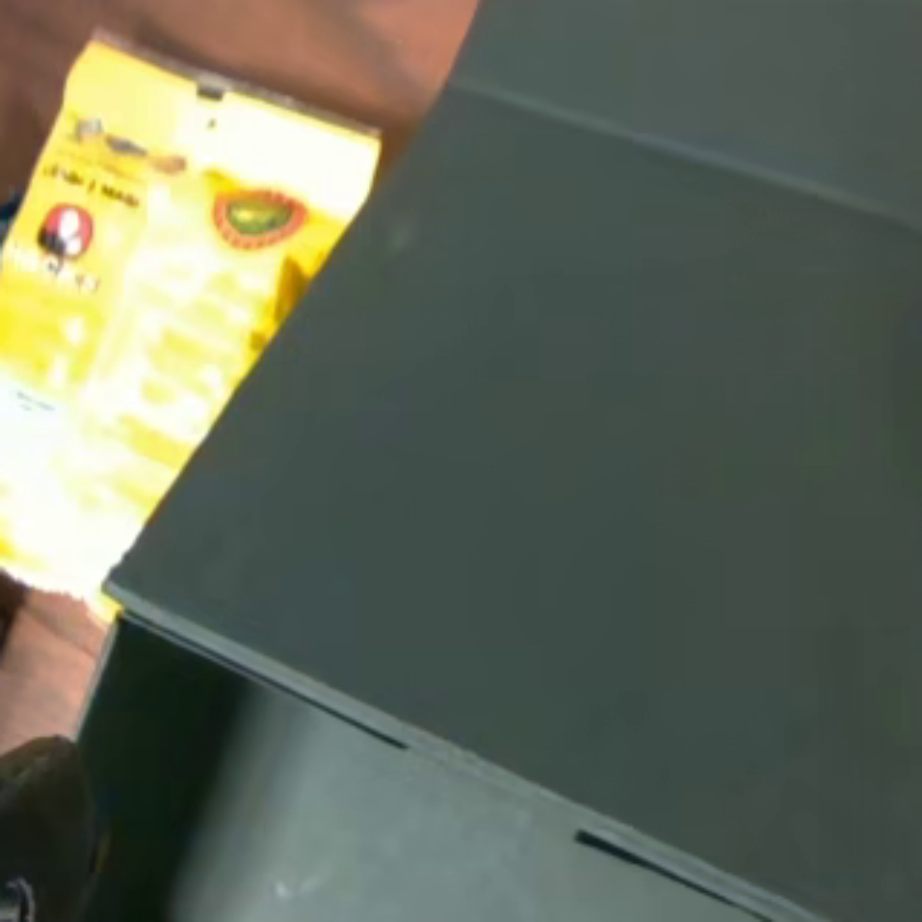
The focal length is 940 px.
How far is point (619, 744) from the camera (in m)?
0.194
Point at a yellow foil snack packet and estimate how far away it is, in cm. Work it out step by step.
Pixel: (197, 192)
Edge pixels: (46, 587), (237, 84)
Apparent size = sqrt((237 - 46)^2 + (587 - 84)^2) = 538 px
Real size: about 16.7 cm
Distance from the camera = focal length * real size / apparent size = 940 * 16.7 / 538 = 29.2 cm
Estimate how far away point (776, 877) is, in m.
0.182
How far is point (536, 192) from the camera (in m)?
0.266
